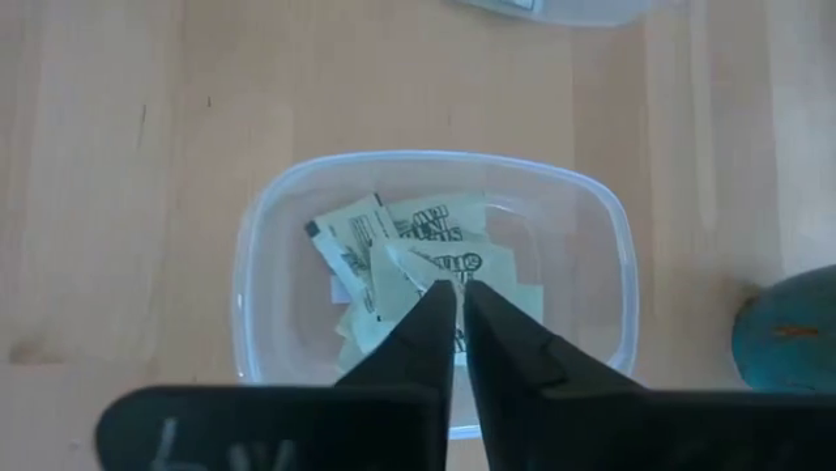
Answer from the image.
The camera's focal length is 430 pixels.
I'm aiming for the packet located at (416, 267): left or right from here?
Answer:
left
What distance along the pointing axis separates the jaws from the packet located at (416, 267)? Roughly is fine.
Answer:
0.05 m
